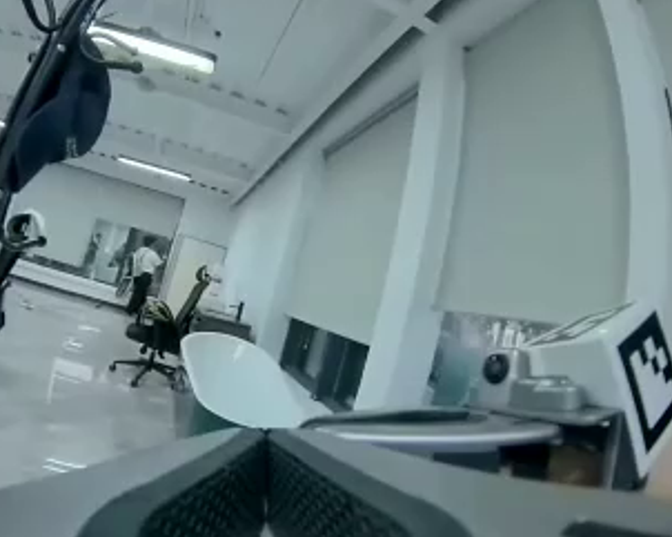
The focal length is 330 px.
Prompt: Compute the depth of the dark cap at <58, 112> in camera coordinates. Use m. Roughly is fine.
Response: around 0.4 m

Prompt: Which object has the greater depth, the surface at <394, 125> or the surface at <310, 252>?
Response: the surface at <310, 252>

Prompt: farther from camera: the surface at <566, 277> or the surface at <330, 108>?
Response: the surface at <330, 108>

